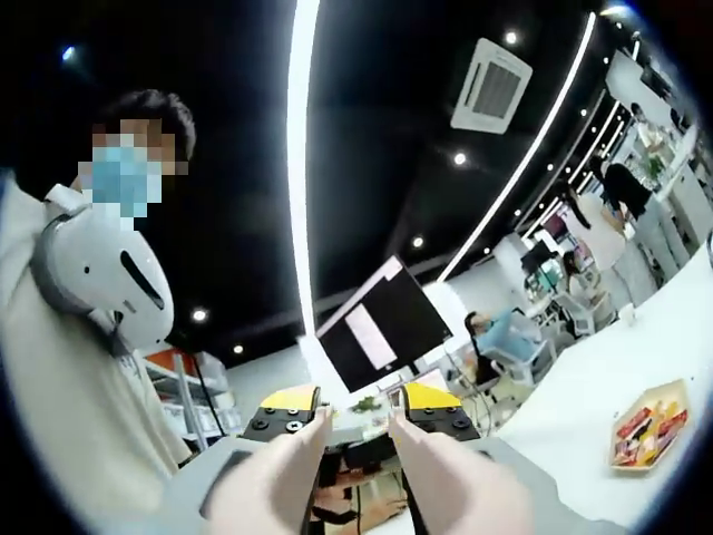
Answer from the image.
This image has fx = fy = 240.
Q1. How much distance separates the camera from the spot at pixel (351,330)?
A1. about 0.99 m

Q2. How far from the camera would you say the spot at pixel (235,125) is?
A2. about 1.34 m

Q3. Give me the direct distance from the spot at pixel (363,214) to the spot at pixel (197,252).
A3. about 2.01 m

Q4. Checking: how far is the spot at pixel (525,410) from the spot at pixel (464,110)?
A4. about 2.13 m

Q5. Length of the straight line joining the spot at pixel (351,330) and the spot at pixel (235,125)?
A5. about 1.69 m

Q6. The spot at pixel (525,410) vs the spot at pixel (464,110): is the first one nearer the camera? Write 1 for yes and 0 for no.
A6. 1

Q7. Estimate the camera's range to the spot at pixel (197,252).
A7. about 2.14 m

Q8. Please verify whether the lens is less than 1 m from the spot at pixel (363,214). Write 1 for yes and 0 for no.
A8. 0

